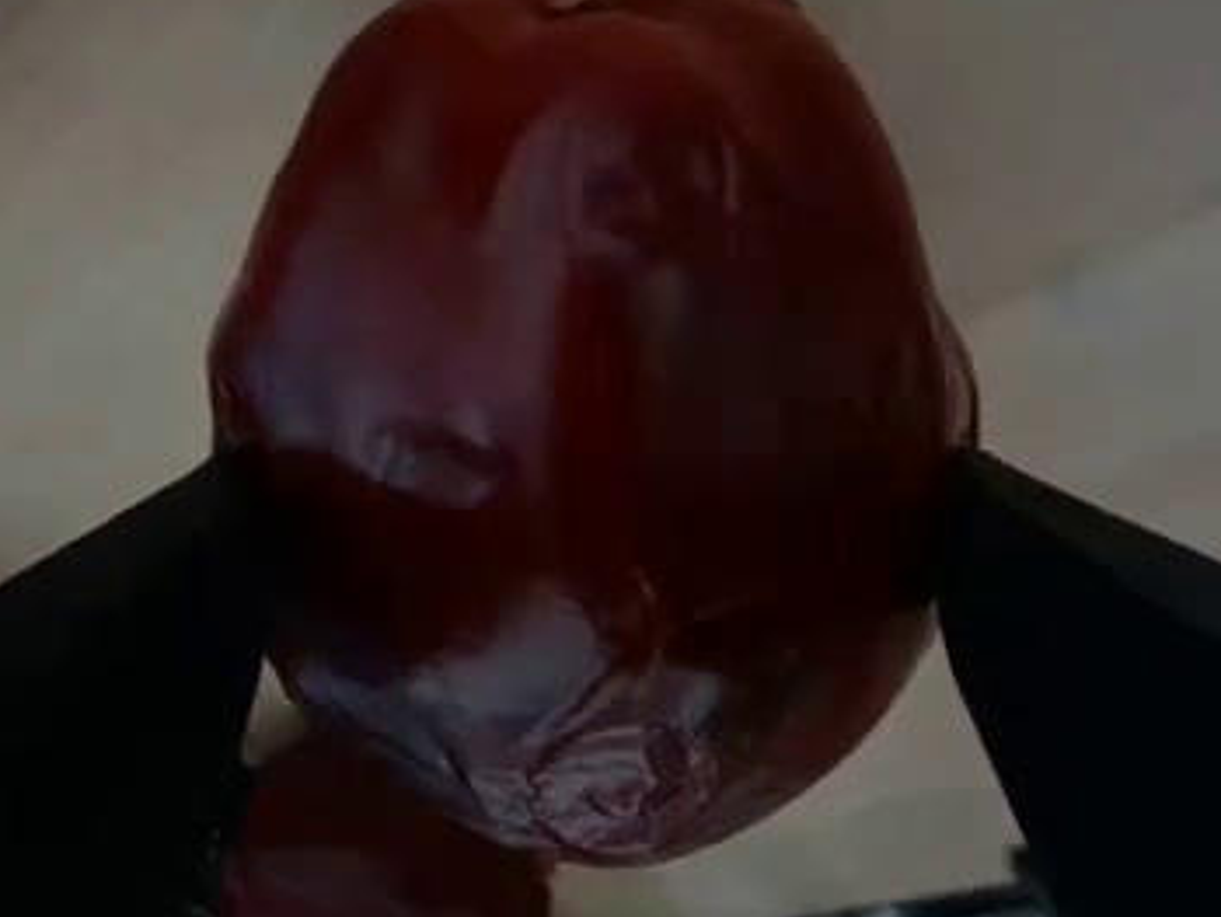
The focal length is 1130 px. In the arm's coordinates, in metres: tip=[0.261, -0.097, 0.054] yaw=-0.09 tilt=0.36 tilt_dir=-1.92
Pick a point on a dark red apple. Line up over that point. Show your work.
Dark red apple: at (584, 371)
Where the gripper would land: (610, 506)
Offset right in the picture ≈ -0.003 m
Offset up in the picture ≈ 0.026 m
Picture right, in the arm's axes = (cos(yaw), sin(yaw)) = (cos(-0.09), sin(-0.09)) = (0.996, -0.090)
Picture up, in the arm's axes = (-sin(yaw), cos(yaw)) = (0.090, 0.996)
Move = offset right × picture right + offset up × picture up = -0.003 × (0.996, -0.090) + 0.026 × (0.090, 0.996) = (-0.001, 0.026) m
New position = tip + move = (0.261, -0.097) + (-0.001, 0.026) = (0.260, -0.071) m
Distance to move = √((-0.001)² + 0.026²) = 0.026 m
Lined up before moving (within 0.02 m)? 0.026 ≥ 0.02, so no
